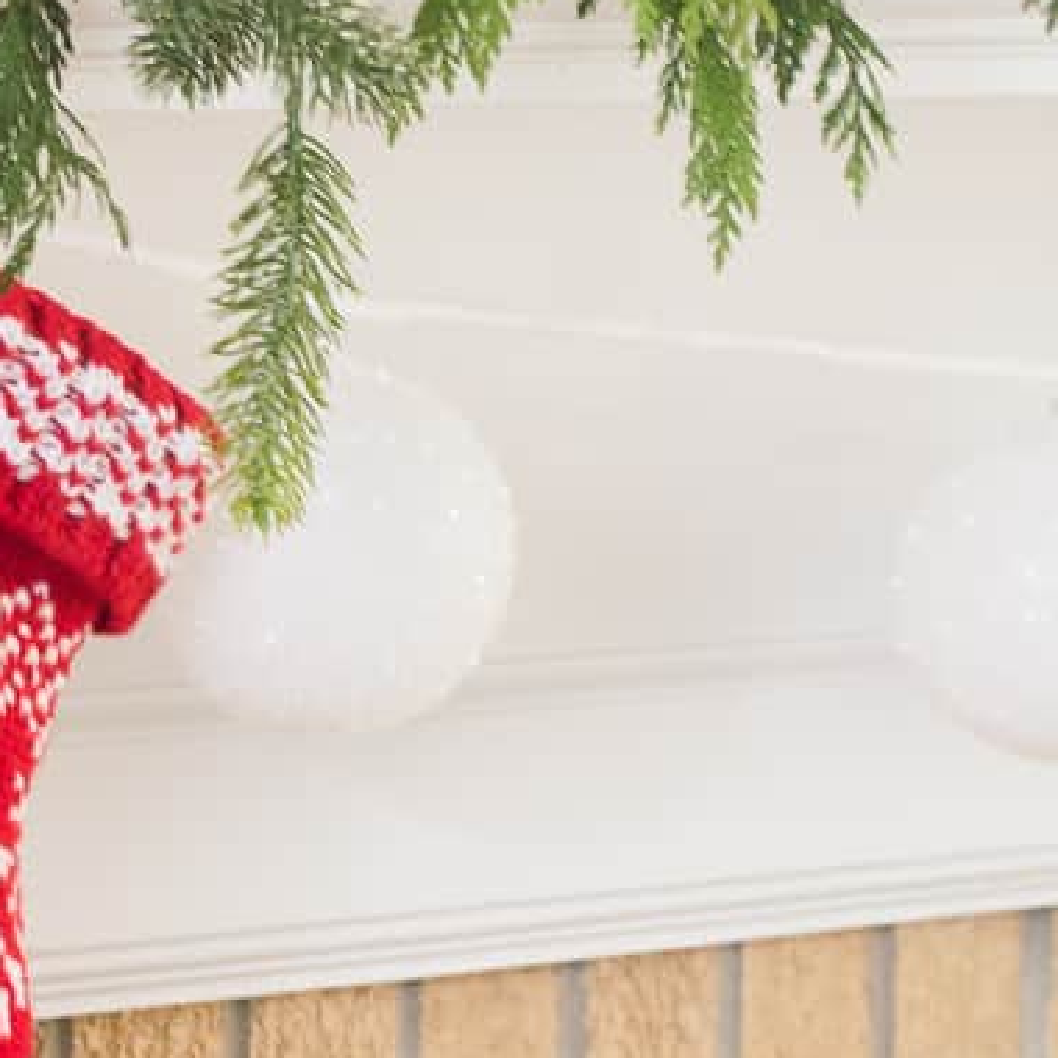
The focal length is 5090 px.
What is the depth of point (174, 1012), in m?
1.60
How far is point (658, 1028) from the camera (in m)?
1.68
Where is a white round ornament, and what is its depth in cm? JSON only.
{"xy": [357, 572], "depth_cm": 143.0}
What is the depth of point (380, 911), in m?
1.62
